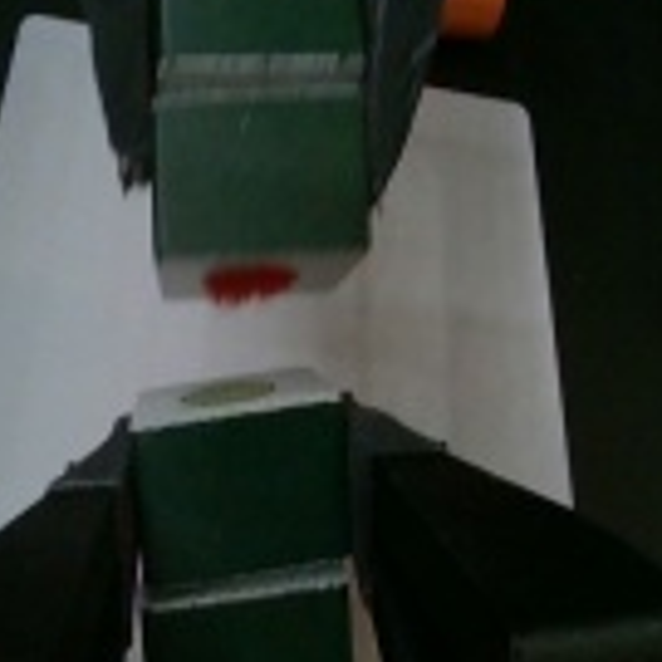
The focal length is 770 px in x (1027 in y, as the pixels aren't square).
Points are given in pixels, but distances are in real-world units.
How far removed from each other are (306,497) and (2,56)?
29.8 centimetres

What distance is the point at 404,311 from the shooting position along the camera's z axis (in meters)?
0.351

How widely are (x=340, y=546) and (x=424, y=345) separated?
22.1cm

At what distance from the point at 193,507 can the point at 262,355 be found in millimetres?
201

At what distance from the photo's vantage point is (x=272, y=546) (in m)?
0.127

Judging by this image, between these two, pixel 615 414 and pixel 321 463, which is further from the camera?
pixel 615 414

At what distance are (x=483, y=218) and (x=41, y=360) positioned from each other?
0.691ft

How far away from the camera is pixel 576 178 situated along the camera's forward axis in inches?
15.91

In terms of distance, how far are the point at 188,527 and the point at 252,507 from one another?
1.1 cm

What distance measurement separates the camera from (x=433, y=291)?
0.359 m

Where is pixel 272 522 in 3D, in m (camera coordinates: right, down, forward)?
(-0.010, 0.024, 0.127)

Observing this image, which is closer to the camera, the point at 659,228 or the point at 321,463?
the point at 321,463

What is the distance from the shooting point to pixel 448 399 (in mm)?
340

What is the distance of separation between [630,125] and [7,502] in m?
0.340

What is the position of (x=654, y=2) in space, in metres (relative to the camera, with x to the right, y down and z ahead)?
(0.183, -0.141, 0.466)

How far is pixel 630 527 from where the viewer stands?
1.115ft

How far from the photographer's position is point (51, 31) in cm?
36.2

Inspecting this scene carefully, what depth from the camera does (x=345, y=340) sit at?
338mm

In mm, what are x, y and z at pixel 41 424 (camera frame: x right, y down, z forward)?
(-115, 28, 293)

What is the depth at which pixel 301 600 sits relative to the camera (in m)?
0.126
